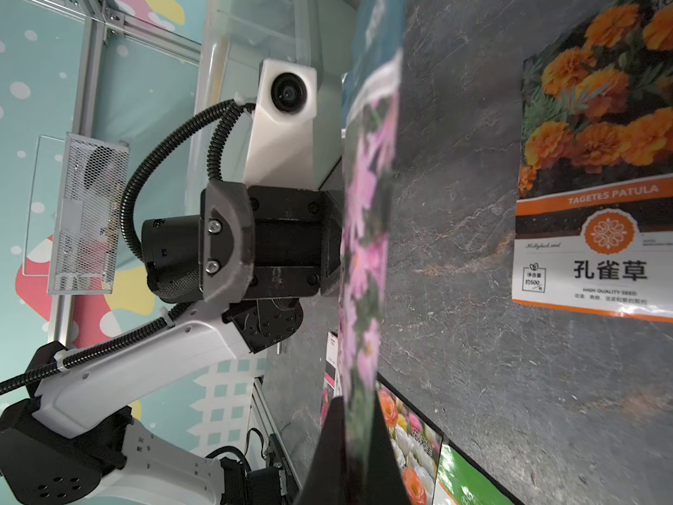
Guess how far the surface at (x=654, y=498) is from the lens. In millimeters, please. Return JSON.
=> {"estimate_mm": 143}
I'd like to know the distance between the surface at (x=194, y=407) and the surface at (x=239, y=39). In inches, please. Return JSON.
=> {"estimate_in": 30.5}
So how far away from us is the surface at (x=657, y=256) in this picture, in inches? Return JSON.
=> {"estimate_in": 5.8}
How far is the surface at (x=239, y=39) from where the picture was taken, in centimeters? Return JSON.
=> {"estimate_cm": 32.7}
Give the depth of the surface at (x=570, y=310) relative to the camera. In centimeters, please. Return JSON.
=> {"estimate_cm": 18.4}
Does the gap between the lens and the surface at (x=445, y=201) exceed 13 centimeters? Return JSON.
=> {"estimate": true}
